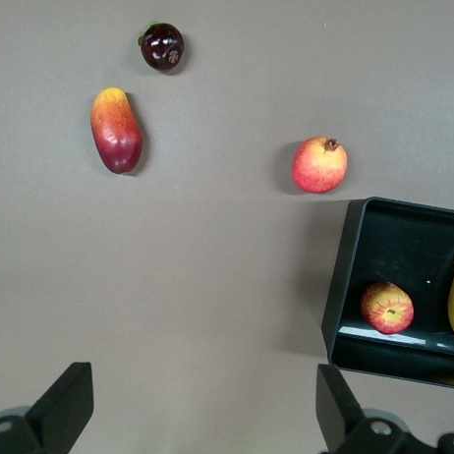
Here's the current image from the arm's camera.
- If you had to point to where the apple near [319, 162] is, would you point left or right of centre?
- right
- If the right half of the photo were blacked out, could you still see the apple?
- no
